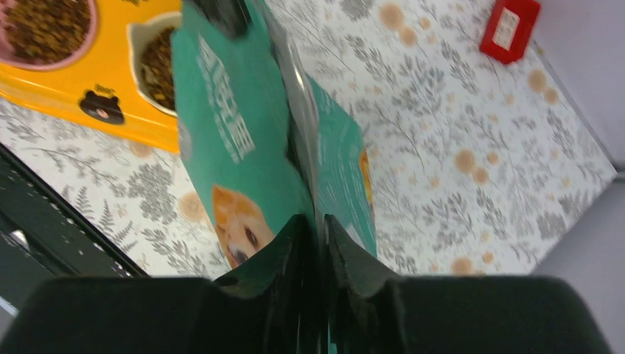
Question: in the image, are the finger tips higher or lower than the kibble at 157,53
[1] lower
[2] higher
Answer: [1]

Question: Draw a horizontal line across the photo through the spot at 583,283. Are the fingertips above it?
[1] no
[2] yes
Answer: [2]

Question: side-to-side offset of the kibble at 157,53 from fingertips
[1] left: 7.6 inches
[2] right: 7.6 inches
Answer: [1]

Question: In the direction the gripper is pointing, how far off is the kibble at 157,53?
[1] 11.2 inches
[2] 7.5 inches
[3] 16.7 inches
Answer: [1]

